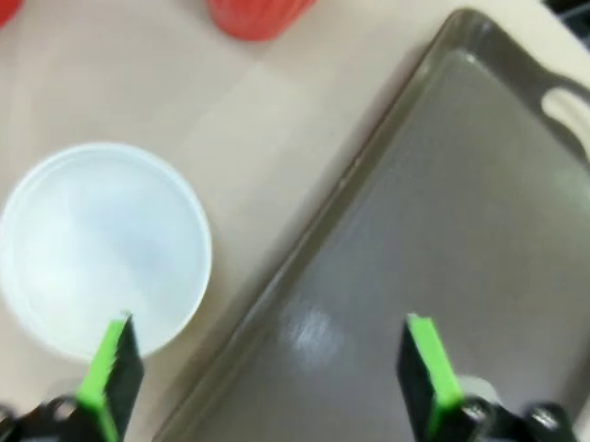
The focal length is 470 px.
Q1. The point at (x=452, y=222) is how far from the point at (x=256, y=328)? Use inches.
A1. 5.8 in

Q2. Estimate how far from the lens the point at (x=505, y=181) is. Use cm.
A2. 32.1 cm

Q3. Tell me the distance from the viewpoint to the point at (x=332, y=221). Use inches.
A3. 11.5 in

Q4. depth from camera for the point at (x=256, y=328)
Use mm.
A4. 283 mm

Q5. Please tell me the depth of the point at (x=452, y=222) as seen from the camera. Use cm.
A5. 31.1 cm

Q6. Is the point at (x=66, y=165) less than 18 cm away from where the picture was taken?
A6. no

